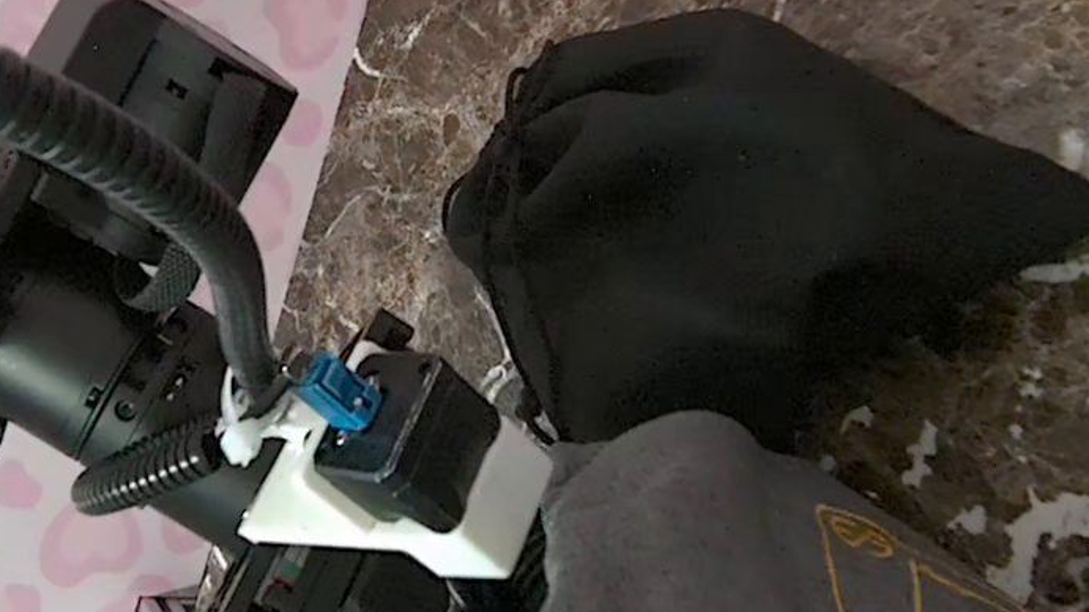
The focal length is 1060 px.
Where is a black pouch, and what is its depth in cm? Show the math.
Position in the image: (722, 215)
Opposite edges: (636, 25), (866, 357)
Size in pixels = √((866 - 636)² + (357 - 25)²) = 404 px
Physical size ≈ 13.7 cm
Distance = focal length · physical size / size in pixels = 1060 · 13.7 / 404 = 35.9 cm
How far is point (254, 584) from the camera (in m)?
0.295
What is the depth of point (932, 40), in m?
0.366
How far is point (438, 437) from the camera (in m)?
0.239
